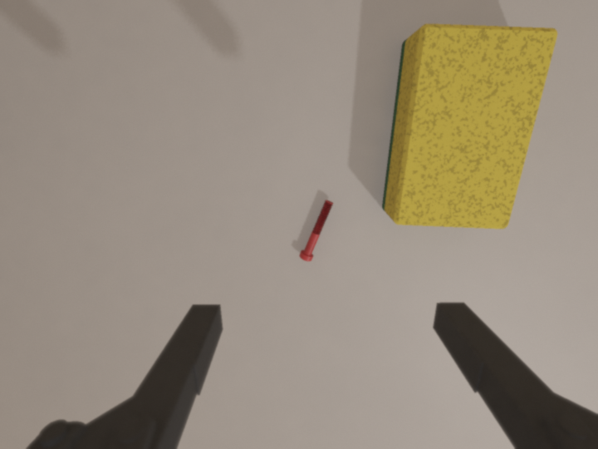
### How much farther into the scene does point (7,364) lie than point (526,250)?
1.6 in, approximately.

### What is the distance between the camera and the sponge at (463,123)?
6.2 in or so.

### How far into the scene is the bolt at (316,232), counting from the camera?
The depth is 8.0 in.

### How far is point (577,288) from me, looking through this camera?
The depth is 8.7 in.

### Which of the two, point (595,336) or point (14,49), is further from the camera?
Point (595,336) is further away.

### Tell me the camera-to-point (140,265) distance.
Around 8.7 in.

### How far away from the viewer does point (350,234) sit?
Depth: 8.3 in.

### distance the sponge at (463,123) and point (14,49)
Around 10.0 in.

